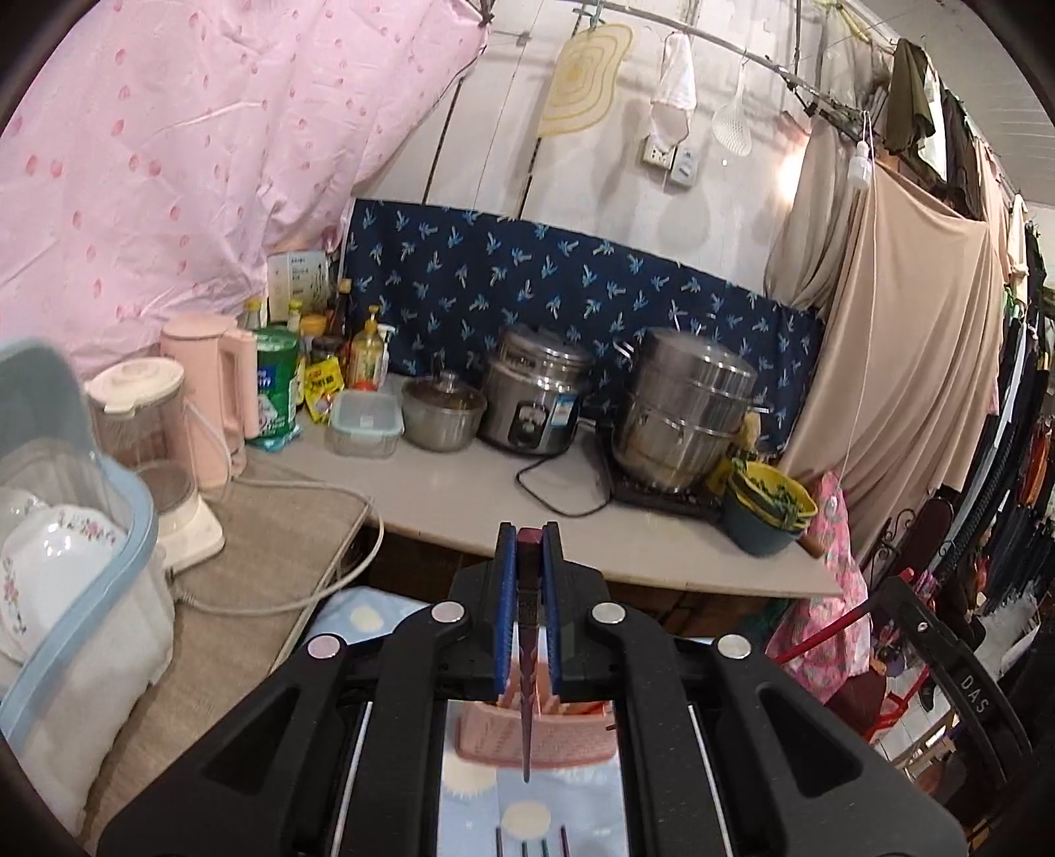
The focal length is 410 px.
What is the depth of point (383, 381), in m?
1.015
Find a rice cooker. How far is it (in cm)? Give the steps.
Location: (534, 395)
Opposite edges: (483, 380), (580, 404)
Span in the image = √((580 − 483)² + (404 − 380)²) = 100 px
True span ≈ 22.2 cm
Depth = focal length × true span ÷ span in the image = 410 × 22.2 ÷ 100 = 91.0 cm
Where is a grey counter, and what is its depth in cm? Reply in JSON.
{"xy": [461, 502], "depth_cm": 71.4}
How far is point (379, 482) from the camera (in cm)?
69.4
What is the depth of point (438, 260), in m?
1.016
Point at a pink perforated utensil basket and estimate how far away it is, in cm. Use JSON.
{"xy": [548, 739], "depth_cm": 29.6}
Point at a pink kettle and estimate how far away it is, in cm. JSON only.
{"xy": [210, 395], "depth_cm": 43.7}
